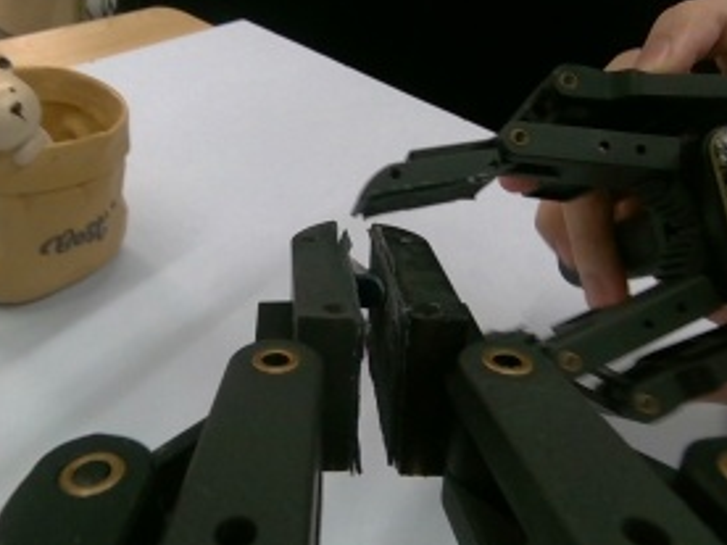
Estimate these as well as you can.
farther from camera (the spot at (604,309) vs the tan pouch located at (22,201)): The tan pouch located at (22,201)
